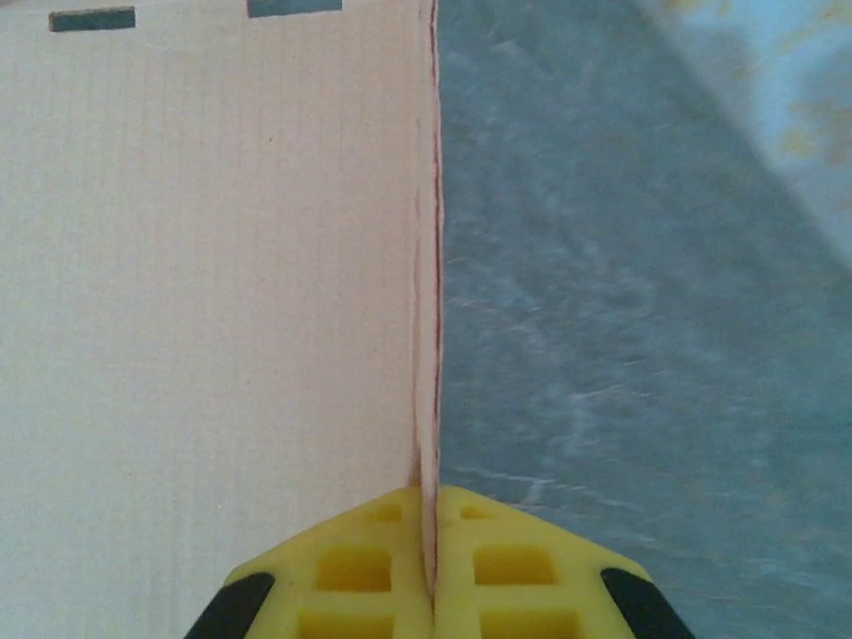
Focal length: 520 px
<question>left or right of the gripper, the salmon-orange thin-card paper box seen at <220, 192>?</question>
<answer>Left, as far as I can tell.</answer>
